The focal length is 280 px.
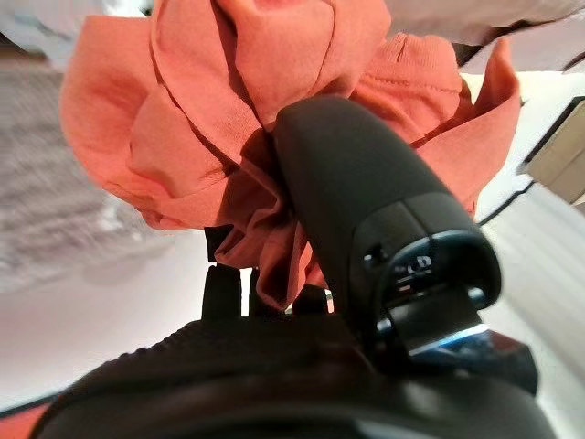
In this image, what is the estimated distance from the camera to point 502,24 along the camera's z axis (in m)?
0.50

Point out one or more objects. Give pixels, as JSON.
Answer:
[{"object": "orange cloth", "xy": [257, 120]}]
